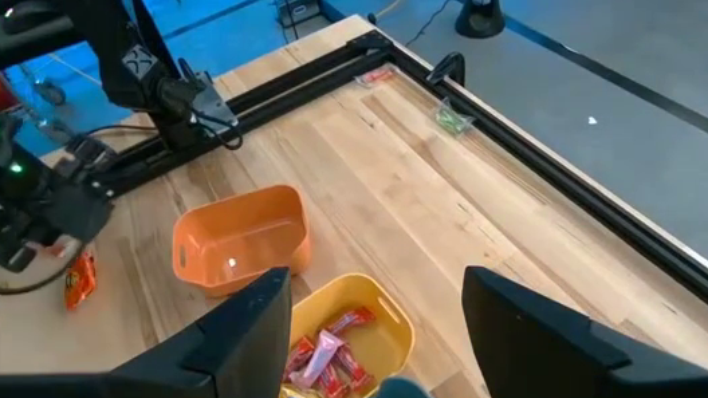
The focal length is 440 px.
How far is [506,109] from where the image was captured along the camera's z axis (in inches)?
80.20

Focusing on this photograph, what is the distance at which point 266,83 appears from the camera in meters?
0.76

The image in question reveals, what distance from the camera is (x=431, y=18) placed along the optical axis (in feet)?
8.53

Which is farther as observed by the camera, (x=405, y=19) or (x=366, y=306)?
(x=405, y=19)

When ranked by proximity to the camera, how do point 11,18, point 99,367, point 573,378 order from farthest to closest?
1. point 11,18
2. point 99,367
3. point 573,378

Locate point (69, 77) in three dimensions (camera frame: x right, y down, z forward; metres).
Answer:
(-1.639, -0.701, 2.454)

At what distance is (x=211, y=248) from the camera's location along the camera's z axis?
55.4 cm

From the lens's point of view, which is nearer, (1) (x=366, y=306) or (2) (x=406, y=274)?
(1) (x=366, y=306)

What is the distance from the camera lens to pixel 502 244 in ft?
1.67

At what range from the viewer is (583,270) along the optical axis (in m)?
0.47

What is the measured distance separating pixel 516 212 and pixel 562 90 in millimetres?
1804

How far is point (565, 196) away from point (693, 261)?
0.14m

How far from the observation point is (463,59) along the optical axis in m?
0.71

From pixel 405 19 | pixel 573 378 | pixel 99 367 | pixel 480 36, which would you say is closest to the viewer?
pixel 573 378

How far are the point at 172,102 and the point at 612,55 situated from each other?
227.5 cm

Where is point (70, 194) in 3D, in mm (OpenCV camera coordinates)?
(-302, -4, 452)

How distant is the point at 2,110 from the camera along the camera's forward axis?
5.981 ft

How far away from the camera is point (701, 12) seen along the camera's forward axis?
2316mm

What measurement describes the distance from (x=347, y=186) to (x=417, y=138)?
129mm

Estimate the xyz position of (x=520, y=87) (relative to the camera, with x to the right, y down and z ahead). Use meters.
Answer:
(0.798, -0.532, 2.118)

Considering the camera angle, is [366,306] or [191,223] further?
[191,223]

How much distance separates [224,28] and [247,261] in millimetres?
2560

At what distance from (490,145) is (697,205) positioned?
1435mm
